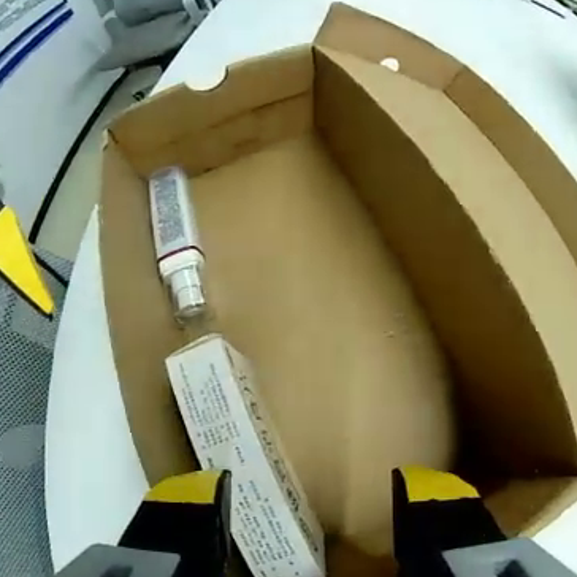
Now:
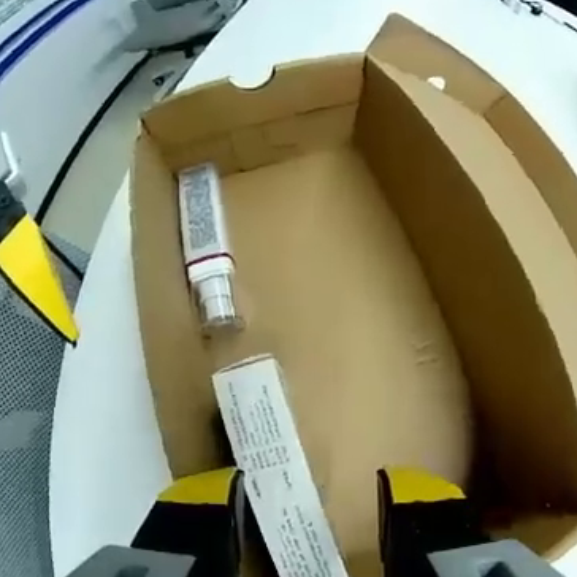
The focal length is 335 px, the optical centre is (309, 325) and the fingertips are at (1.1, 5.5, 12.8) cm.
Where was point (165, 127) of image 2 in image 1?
[130, 135]
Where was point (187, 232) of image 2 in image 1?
[158, 230]
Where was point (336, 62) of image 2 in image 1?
[286, 56]
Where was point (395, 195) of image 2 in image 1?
[356, 178]
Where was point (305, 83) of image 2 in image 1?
[257, 79]
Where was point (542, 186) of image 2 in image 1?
[510, 156]
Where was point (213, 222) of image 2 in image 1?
[180, 219]
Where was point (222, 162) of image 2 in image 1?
[188, 163]
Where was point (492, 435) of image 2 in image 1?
[473, 405]
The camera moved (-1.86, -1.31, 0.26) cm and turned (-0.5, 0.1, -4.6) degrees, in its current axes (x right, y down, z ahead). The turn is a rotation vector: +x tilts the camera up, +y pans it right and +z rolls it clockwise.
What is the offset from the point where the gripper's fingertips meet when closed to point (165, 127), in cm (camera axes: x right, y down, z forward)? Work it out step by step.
Same point in image 1: (130, 135)
Lens distortion: too large to triangulate
Depth ≈ 17.1 cm
Right of the camera ≈ -9.1 cm
Down from the camera ≈ -12.6 cm
Offset = (right, down, depth) - fingertips = (-9.1, -12.6, 17.1) - (1.1, 5.5, 12.8) = (-10.2, -18.1, 4.3) cm
If I closed now, would that point be between the fingertips? no
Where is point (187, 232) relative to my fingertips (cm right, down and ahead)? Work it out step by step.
Same point in image 1: (158, 230)
Lens distortion: too large to triangulate
Depth ≈ 19.3 cm
Right of the camera ≈ -7.5 cm
Down from the camera ≈ -5.8 cm
Offset = (right, down, depth) - fingertips = (-7.5, -5.8, 19.3) - (1.1, 5.5, 12.8) = (-8.6, -11.3, 6.5) cm
If I closed now, would that point be between the fingertips? no
